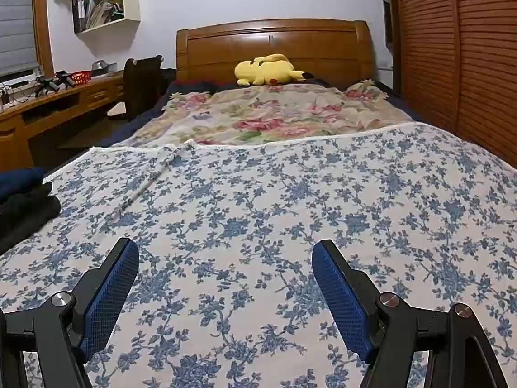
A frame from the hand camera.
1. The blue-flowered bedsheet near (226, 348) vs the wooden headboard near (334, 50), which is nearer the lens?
blue-flowered bedsheet
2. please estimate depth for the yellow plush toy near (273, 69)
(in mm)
1657
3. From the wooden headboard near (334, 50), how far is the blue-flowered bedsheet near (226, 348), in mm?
1877
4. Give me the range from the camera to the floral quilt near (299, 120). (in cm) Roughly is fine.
113
